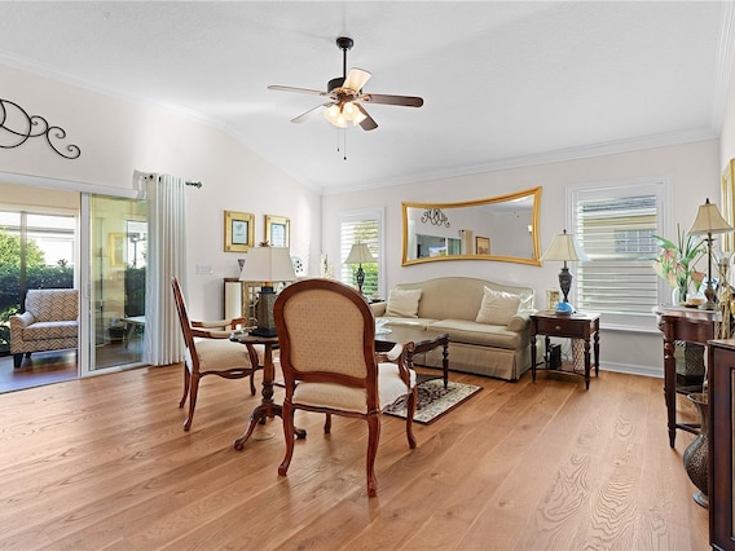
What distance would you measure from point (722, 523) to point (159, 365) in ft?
16.8

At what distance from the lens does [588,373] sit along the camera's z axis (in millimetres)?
4044

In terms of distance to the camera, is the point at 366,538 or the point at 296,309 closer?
the point at 366,538

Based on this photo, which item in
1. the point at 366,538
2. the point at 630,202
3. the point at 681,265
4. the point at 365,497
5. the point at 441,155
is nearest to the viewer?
the point at 366,538

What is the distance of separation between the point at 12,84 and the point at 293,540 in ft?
15.2

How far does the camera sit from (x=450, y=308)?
5.59 meters

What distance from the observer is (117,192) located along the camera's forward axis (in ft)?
15.6

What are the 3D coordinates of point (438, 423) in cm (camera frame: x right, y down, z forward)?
(53, 111, 319)

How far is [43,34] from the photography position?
3.62 metres

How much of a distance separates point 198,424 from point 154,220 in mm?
2758

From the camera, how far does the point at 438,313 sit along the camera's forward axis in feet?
18.6

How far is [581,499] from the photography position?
2.12 meters

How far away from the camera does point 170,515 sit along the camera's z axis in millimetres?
2007

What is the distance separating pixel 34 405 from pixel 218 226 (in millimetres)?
2817

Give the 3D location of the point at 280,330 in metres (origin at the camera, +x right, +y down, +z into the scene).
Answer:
(-0.49, 0.31, 2.41)

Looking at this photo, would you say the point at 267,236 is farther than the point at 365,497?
Yes

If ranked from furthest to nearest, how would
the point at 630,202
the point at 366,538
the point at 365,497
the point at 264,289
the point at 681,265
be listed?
the point at 630,202
the point at 681,265
the point at 264,289
the point at 365,497
the point at 366,538

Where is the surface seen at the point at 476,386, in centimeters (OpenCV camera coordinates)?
(107, 108, 418)

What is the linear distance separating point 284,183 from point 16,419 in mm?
4386

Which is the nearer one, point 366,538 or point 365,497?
point 366,538

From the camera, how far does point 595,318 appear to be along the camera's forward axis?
4483 mm

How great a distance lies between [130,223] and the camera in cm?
505

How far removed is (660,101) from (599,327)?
234 cm
